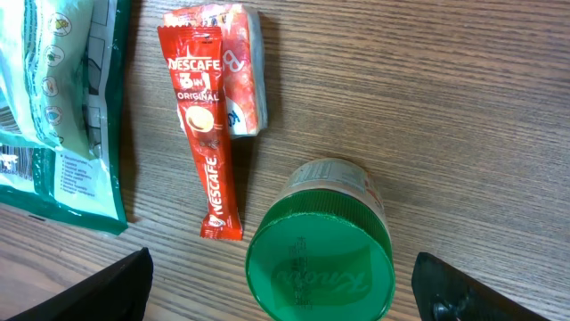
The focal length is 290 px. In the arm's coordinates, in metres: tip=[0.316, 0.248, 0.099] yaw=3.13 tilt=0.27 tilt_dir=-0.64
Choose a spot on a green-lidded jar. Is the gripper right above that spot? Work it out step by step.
Green-lidded jar: pixel (319, 266)
Spot straight below the gripper: (296, 227)
Error right in the picture ≈ 0.010 m
Error up in the picture ≈ -0.017 m
Picture right, in the arm's axes = (cos(yaw), sin(yaw)) = (cos(3.13), sin(3.13)) = (-1.000, 0.012)
Picture up, in the arm's axes = (-sin(yaw), cos(yaw)) = (-0.012, -1.000)
Move = error right · picture right + error up · picture up = 0.010 · (-1.000, 0.012) + (-0.017) · (-0.012, -1.000) = (-0.010, 0.017) m
Goal = tip + move = (0.316, 0.248) + (-0.010, 0.017) = (0.306, 0.265) m
Distance to move = √((-0.010)² + 0.017²) = 0.01972 m
Lined up (within 0.02 m)? 0.01972 < 0.02, so yes
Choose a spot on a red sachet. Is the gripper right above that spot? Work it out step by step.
Red sachet: pixel (191, 44)
Spot straight below the gripper: (296, 227)
Error right in the picture ≈ -0.065 m
Error up in the picture ≈ 0.076 m
Picture right, in the arm's axes = (cos(yaw), sin(yaw)) = (cos(3.13), sin(3.13)) = (-1.000, 0.012)
Picture up, in the arm's axes = (-sin(yaw), cos(yaw)) = (-0.012, -1.000)
Move = error right · picture right + error up · picture up = -0.065 · (-1.000, 0.012) + 0.076 · (-0.012, -1.000) = (0.064, -0.077) m
Goal = tip + move = (0.316, 0.248) + (0.064, -0.077) = (0.380, 0.171) m
Distance to move = √(0.064² + (-0.077)²) = 0.100 m
Lined up (within 0.02 m)? 0.100 ≥ 0.02, so no
